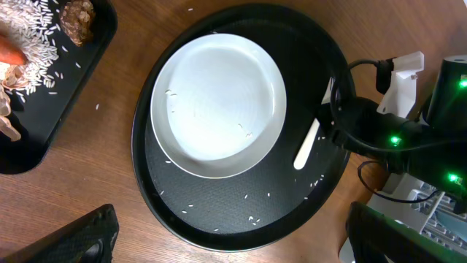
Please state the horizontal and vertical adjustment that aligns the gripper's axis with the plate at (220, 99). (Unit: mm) 20mm left / 30mm down
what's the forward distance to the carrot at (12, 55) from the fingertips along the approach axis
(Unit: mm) 156mm
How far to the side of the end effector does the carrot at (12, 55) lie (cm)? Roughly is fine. 21cm left
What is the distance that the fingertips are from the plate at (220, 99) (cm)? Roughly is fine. 24cm
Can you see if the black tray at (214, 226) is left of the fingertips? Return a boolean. true
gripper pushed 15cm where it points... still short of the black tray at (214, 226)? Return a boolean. true
